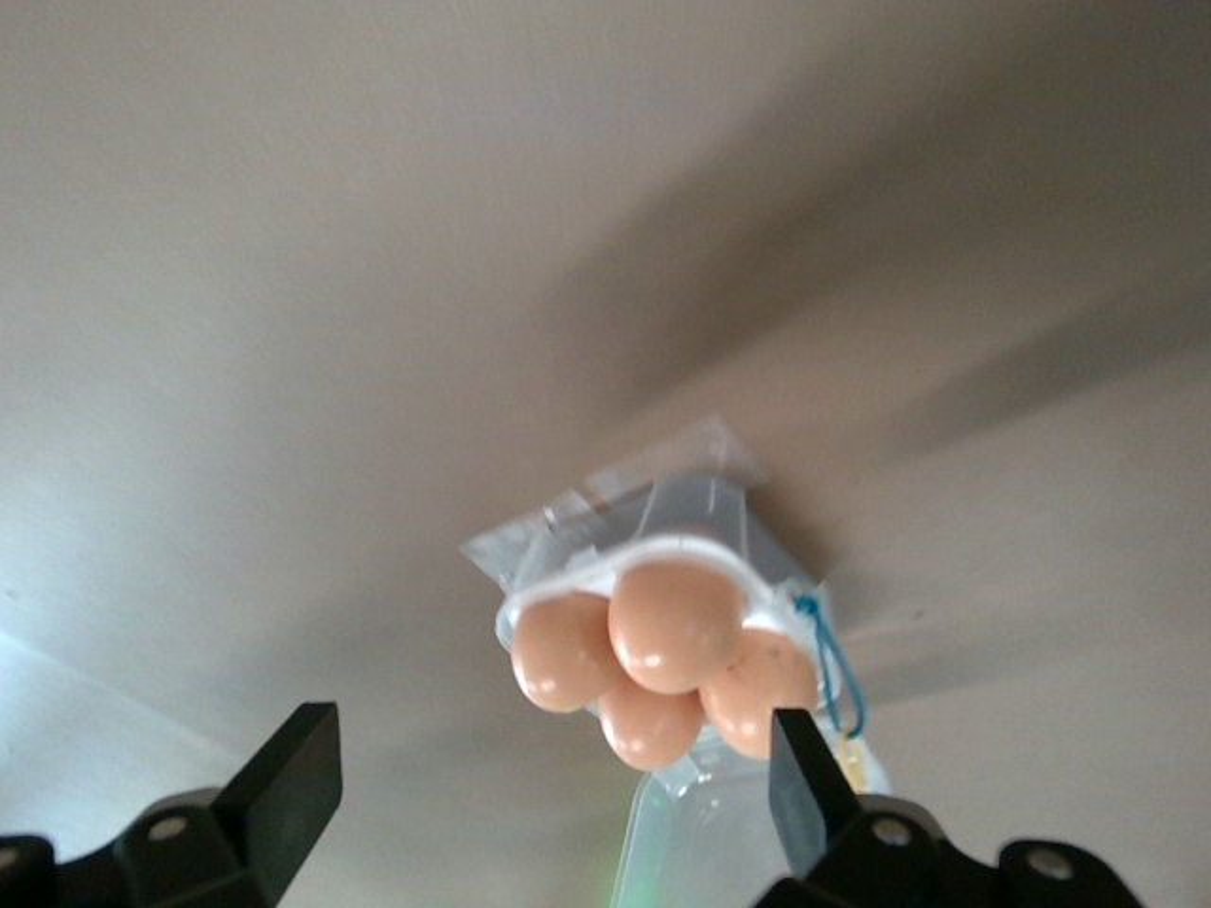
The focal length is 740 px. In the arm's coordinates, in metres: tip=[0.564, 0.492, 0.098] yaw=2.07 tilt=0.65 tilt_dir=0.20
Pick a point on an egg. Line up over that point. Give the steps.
Egg: at (674, 610)
Spot straight below the gripper: (641, 432)
Error right in the picture: about 0.018 m
Error up in the picture: about -0.027 m
Picture right, in the arm's axes = (cos(yaw), sin(yaw)) = (cos(2.07), sin(2.07)) = (-0.479, 0.878)
Picture up, in the arm's axes = (-sin(yaw), cos(yaw)) = (-0.878, -0.479)
Move = error right * picture right + error up * picture up = 0.018 * (-0.479, 0.878) + (-0.027) * (-0.878, -0.479) = (0.015, 0.029) m
Goal = tip + move = (0.564, 0.492) + (0.015, 0.029) = (0.579, 0.521) m
Distance to move = sqrt(0.015^2 + 0.029^2) = 0.033 m
Lined up before moving (within 0.02 m)? 0.033 >= 0.02, so no
